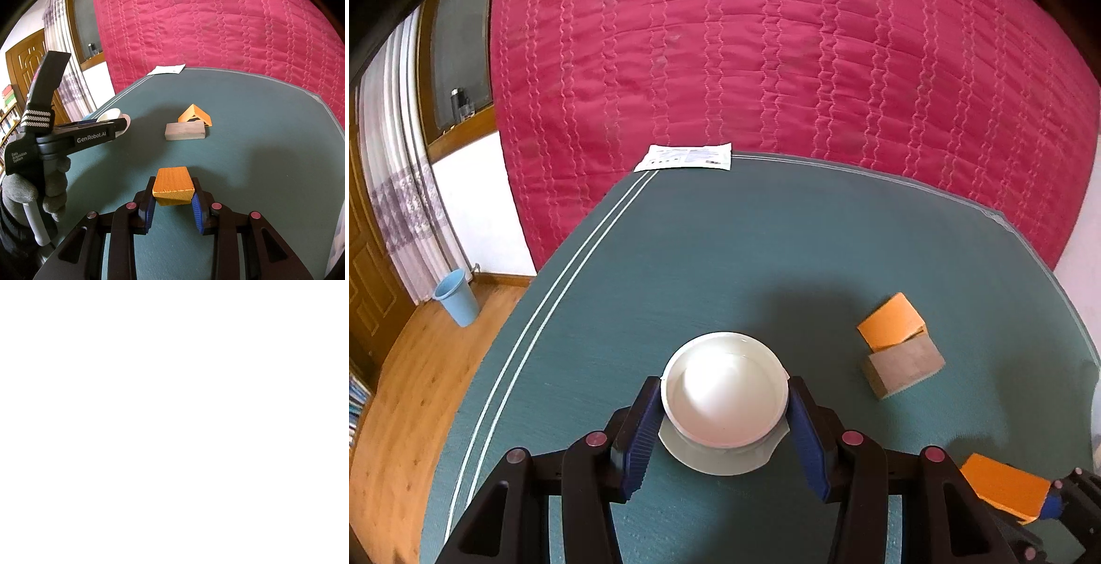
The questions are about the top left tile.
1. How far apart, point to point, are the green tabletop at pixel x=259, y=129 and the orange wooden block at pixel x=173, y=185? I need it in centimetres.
18.2
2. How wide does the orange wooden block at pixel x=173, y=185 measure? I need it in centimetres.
3.0
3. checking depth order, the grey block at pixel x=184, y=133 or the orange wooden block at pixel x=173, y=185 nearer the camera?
orange wooden block
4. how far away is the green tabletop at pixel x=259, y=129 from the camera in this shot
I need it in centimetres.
19.0
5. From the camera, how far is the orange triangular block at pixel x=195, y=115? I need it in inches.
7.8
